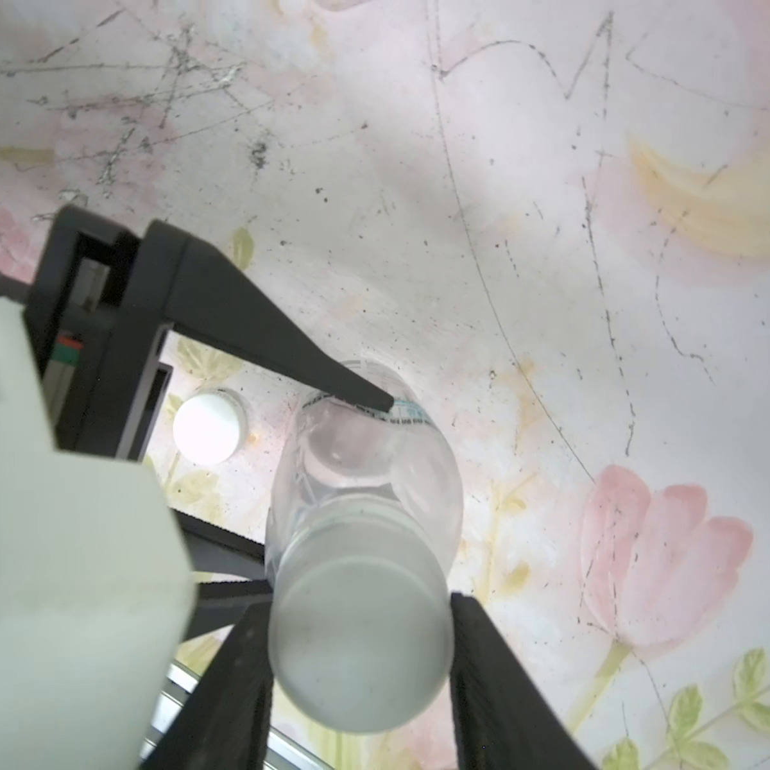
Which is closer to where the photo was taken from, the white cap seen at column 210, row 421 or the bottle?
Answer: the bottle
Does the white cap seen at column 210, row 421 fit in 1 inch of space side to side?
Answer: nope
